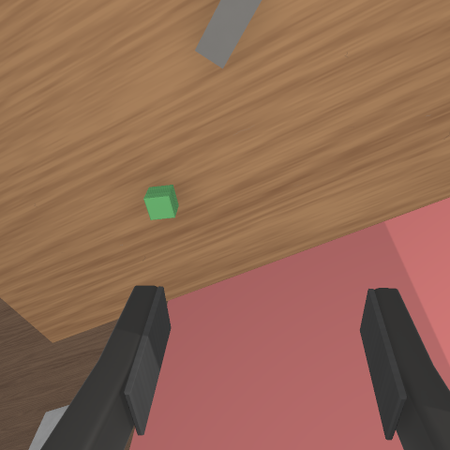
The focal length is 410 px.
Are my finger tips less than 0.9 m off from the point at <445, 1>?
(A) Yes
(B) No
(A) Yes

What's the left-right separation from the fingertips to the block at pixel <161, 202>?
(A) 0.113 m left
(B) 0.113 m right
(A) 0.113 m left

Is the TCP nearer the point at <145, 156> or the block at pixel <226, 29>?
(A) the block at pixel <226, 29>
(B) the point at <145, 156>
(A) the block at pixel <226, 29>

